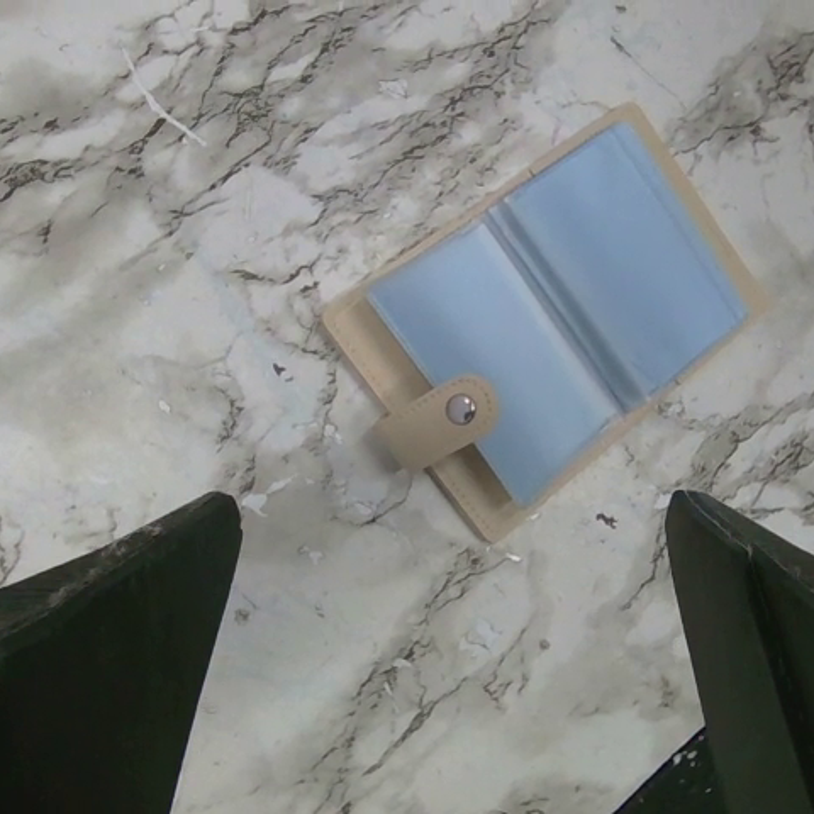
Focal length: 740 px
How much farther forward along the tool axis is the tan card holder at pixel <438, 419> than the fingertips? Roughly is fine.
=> Approximately 7 centimeters.
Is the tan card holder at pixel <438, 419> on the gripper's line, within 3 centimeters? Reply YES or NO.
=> NO
